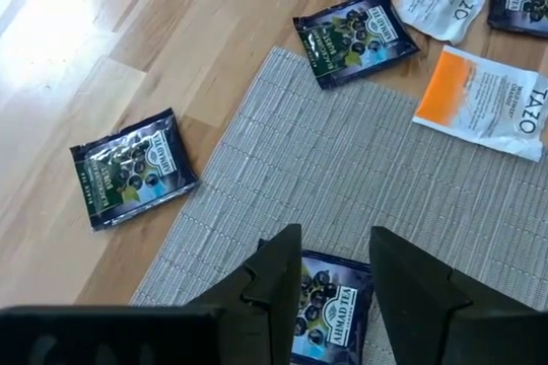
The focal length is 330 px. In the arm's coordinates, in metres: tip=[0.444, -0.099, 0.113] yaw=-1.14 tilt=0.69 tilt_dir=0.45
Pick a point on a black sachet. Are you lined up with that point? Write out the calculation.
Black sachet: pixel (329, 306)
Where the gripper would land if lowered vertically: (331, 269)
Error right in the picture ≈ -0.002 m
Error up in the picture ≈ -0.022 m
Picture right, in the arm's axes = (cos(yaw), sin(yaw)) = (cos(-1.14), sin(-1.14)) = (0.418, -0.909)
Picture up, in the arm's axes = (-sin(yaw), cos(yaw)) = (0.909, 0.418)
Move = error right · picture right + error up · picture up = -0.002 · (0.418, -0.909) + (-0.022) · (0.909, 0.418) = (-0.021, -0.007) m
New position = tip + move = (0.444, -0.099) + (-0.021, -0.007) = (0.423, -0.106) m
Distance to move = √((-0.021)² + (-0.007)²) = 0.022 m
Lined up (within 0.02 m)? 0.022 ≥ 0.02, so no
